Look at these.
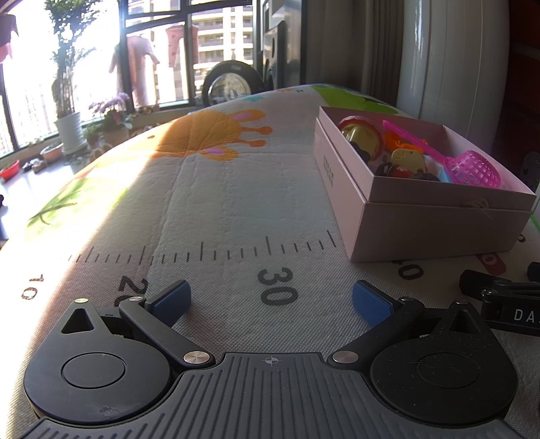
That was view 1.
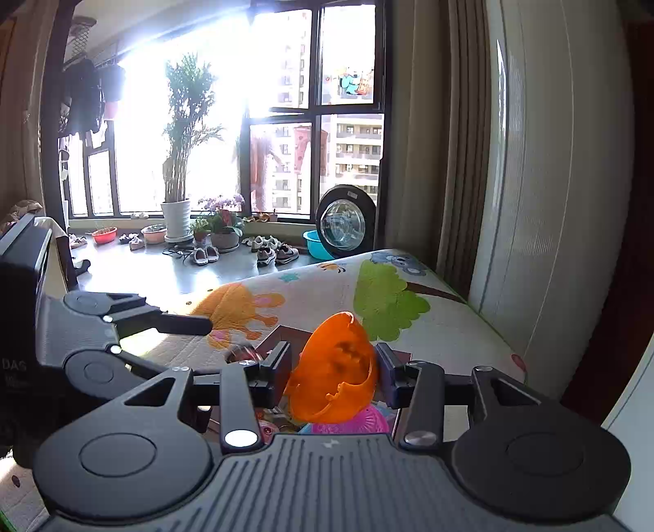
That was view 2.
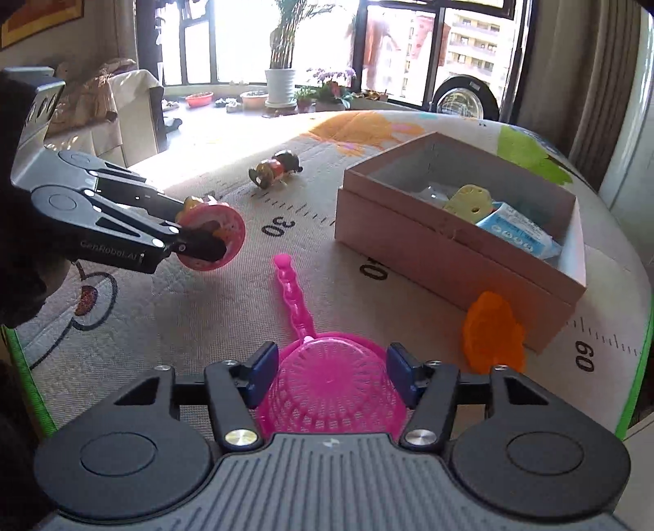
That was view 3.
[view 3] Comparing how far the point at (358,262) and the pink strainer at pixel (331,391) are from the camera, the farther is the point at (358,262).
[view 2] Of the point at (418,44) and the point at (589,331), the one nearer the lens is the point at (589,331).
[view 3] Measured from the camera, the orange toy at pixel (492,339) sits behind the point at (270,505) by 13.2 centimetres.
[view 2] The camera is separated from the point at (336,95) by 227.8 centimetres.
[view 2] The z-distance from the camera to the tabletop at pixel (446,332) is 49.8 centimetres.
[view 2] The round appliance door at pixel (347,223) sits 185.5 centimetres from the camera.
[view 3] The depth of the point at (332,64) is 237.1 centimetres.
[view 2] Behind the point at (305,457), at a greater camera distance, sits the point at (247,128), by 248.4 centimetres.
